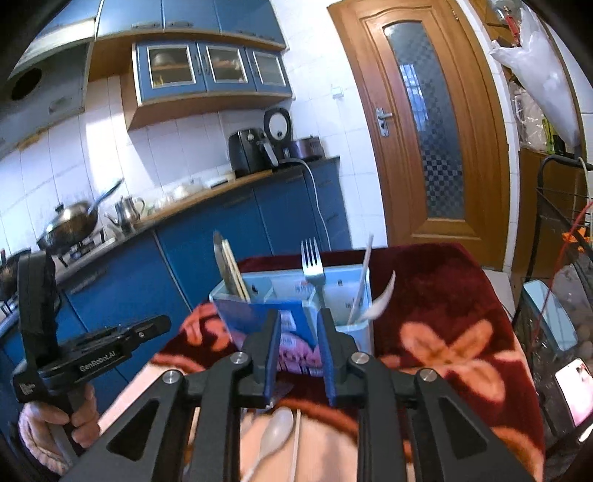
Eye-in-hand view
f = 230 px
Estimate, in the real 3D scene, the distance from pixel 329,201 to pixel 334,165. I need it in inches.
Best guess: 10.7in.
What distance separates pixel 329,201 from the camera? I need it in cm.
I'd say 143.8cm.
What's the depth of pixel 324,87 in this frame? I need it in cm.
121.8cm, roughly.
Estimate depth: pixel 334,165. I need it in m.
Depth: 1.450m.
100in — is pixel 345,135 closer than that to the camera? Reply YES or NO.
YES.
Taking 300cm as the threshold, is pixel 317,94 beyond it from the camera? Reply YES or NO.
NO.
